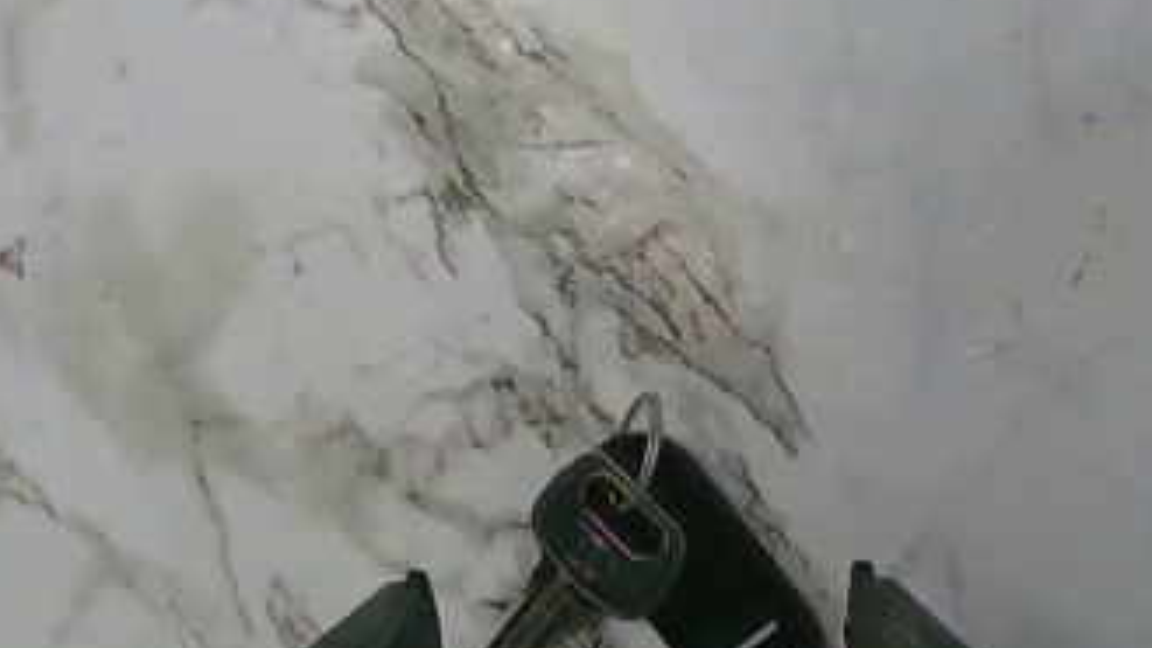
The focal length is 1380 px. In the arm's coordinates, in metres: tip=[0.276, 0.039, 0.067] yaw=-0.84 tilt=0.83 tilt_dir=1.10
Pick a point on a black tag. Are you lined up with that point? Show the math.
Black tag: pixel (723, 590)
Spot straight below the gripper: (796, 520)
Gap right in the image ≈ -0.011 m
Gap up in the image ≈ -0.011 m
Image right, in the arm's axes = (cos(yaw), sin(yaw)) = (cos(-0.84), sin(-0.84)) = (0.667, -0.745)
Image up, in the arm's axes = (-sin(yaw), cos(yaw)) = (0.745, 0.667)
Move = gap right * image right + gap up * image up = -0.011 * (0.667, -0.745) + (-0.011) * (0.745, 0.667) = (-0.016, 0.001) m
Target = tip + move = (0.276, 0.039) + (-0.016, 0.001) = (0.260, 0.040) m
Distance to move = sqrt((-0.016)^2 + 0.001^2) = 0.016 m
Lined up (within 0.02 m)? 0.016 < 0.02, so yes
